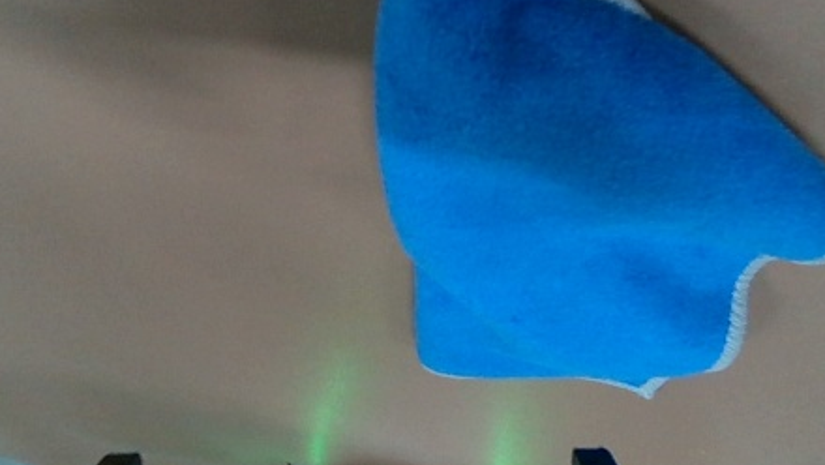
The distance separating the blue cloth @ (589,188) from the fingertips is 3.3 in.
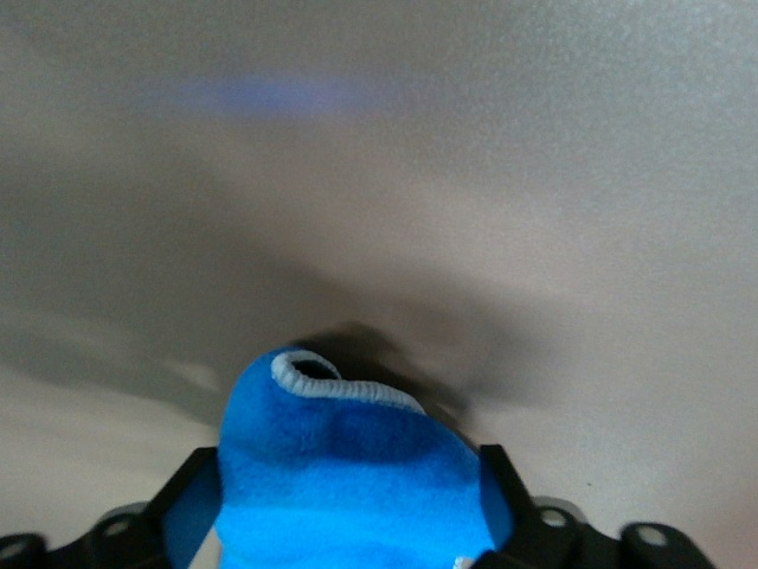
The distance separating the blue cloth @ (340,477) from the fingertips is 1.2 in.
